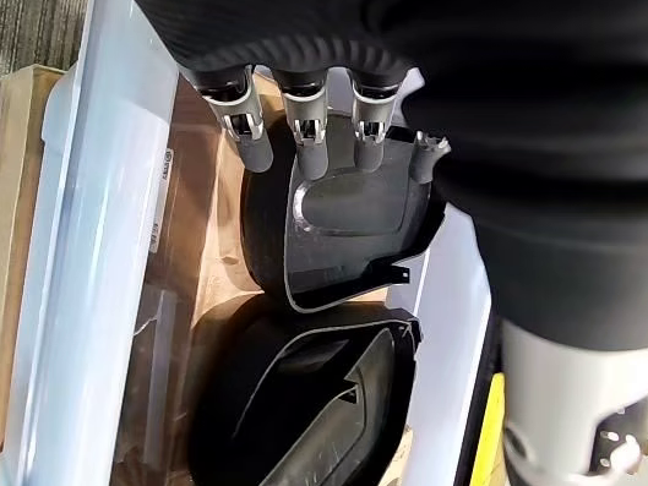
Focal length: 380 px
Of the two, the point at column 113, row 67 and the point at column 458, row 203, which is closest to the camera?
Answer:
point at column 458, row 203
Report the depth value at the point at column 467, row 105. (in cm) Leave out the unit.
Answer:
5.8
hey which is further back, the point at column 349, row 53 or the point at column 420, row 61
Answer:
point at column 349, row 53
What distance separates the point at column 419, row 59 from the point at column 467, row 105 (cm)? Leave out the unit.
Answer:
1.2
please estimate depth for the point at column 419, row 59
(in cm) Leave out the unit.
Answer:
6.3
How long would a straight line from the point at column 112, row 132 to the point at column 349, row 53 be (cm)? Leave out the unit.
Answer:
6.8
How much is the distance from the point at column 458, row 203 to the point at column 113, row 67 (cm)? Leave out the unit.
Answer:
9.9
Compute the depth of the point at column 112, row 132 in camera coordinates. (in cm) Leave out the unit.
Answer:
10.6
